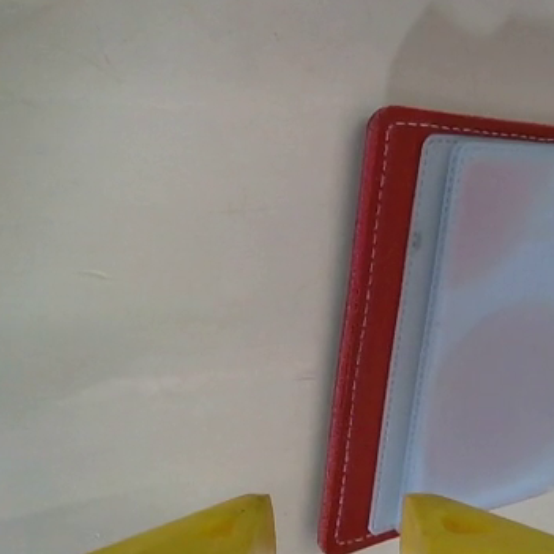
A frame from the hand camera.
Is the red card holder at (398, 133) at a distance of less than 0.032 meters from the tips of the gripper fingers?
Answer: nope
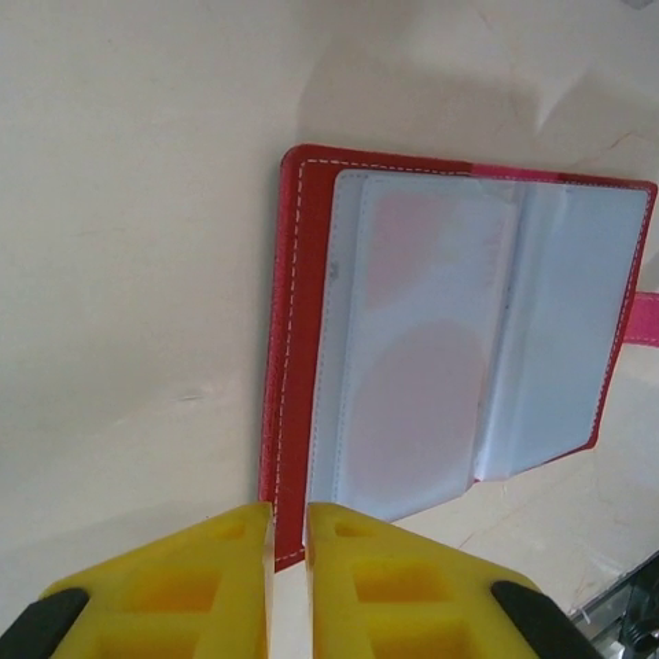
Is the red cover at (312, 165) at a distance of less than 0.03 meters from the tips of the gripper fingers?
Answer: nope
